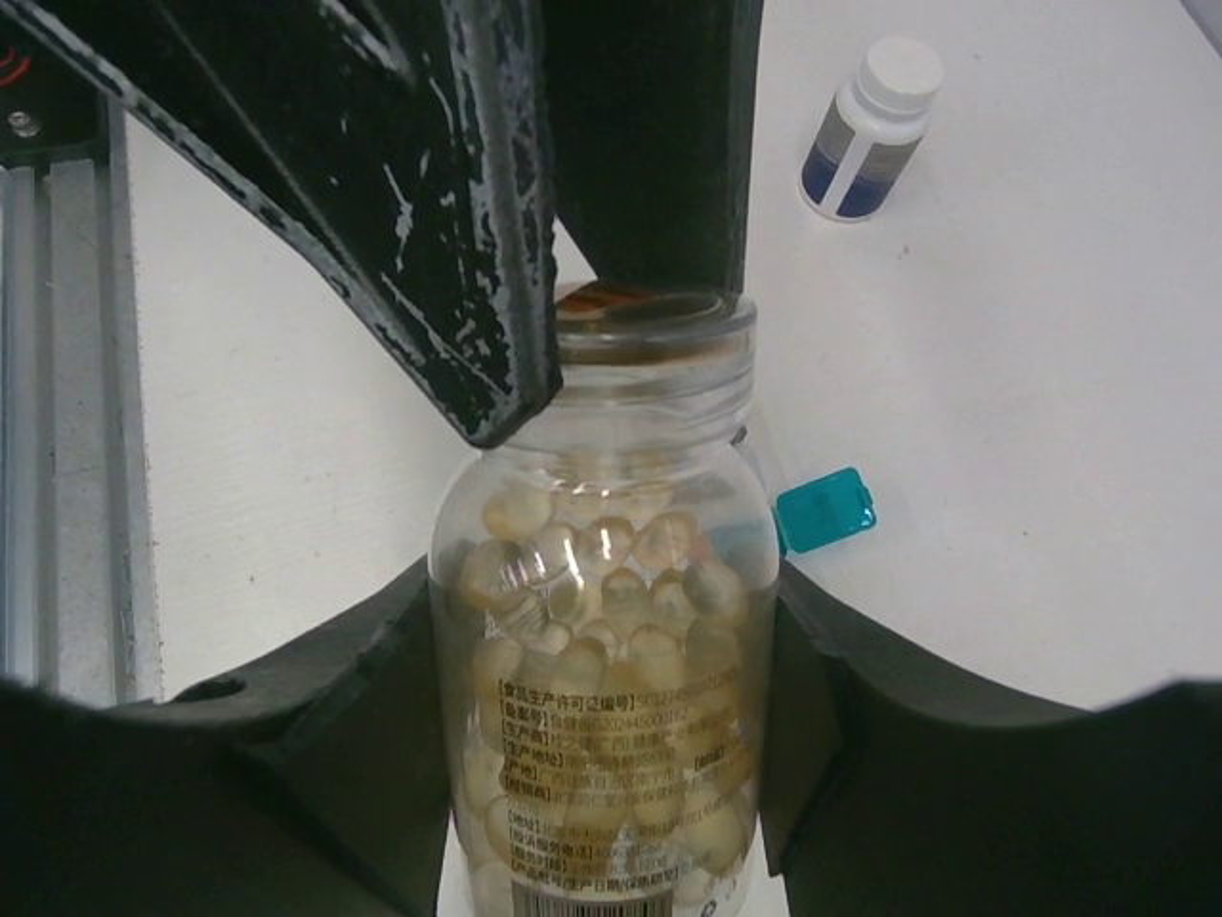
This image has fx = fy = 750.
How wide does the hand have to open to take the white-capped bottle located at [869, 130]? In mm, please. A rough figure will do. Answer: 49 mm
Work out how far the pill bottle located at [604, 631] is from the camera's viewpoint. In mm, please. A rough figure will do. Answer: 90 mm
